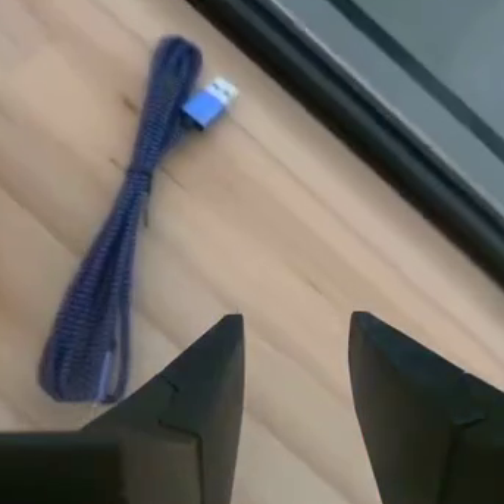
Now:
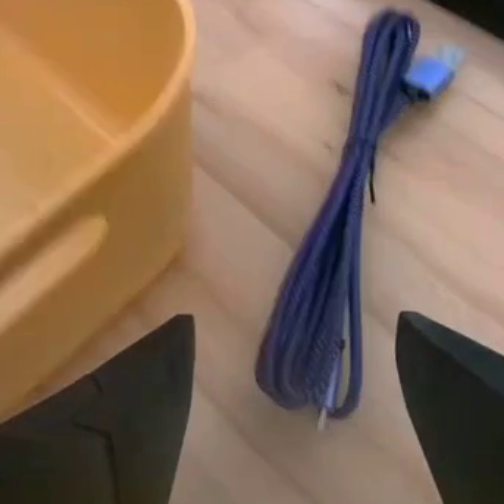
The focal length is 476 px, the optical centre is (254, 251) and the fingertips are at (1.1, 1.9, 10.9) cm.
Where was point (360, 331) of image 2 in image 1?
[129, 334]
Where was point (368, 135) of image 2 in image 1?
[146, 164]
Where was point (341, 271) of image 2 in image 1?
[113, 284]
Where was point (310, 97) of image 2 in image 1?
[100, 112]
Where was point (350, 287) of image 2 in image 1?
[121, 300]
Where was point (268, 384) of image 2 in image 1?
[49, 386]
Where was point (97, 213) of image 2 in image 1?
out of view
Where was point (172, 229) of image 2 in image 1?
out of view
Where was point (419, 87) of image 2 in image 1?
[195, 120]
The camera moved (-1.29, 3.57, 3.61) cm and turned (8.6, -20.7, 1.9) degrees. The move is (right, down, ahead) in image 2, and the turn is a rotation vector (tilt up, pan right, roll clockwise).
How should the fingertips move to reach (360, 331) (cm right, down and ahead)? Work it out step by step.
Same point in image 1: (129, 334)
Lens distortion: small
With the camera's turn undone = (129, 334) rotated by (-8.6, 20.7, -1.9) degrees = (307, 409)
Disparity in y = 409 − 331 = 78 px
Pixels from centre = 409 − 251 = 158 px
Depth = (focal length × move down − pixels from centre × move ahead) ÷ disparity = (476 × 3.57 − 158 × 3.61) ÷ 78 = (1699.32 − 570.38) ÷ 78 = 1128.94 ÷ 78 = 14.5 cm
Right of the camera = (x − centre x) × depth ÷ focal length = (360 − 254) × 14.5 ÷ 476 = 3.2 cm
Down from the camera = (y − centre y) × depth ÷ focal length = (331 − 251) × 14.5 ÷ 476 = 2.4 cm
Offset = (right, down, depth) − fingertips = (3.2, 2.4, 14.5) − (1.1, 1.9, 10.9) = (2.1, 0.5, 3.6) cm
If I closed now, would that point be between the fingertips? no
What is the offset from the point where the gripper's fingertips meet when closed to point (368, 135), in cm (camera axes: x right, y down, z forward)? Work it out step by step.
Same point in image 1: (146, 164)
Lens distortion: small
With the camera's turn undone = (146, 164) rotated by (-8.6, 20.7, -1.9) degrees = (319, 239)
Disparity in y = 239 − 135 = 104 px
Pixels from centre = 239 − 251 = -12 px
Depth = (focal length × move down − pixels from centre × move ahead) ÷ disparity = (476 × 3.57 − (-12) × 3.61) ÷ 104 = (1699.32 − (-43.32)) ÷ 104 = 1742.64 ÷ 104 = 16.8 cm
Right of the camera = (x − centre x) × depth ÷ focal length = (368 − 254) × 16.8 ÷ 476 = 4.0 cm
Down from the camera = (y − centre y) × depth ÷ focal length = (135 − 251) × 16.8 ÷ 476 = -4.1 cm
Offset = (right, down, depth) − fingertips = (4.0, -4.1, 16.8) − (1.1, 1.9, 10.9) = (2.9, -6.0, 5.9) cm
If I closed now, would that point be between the fingertips? no
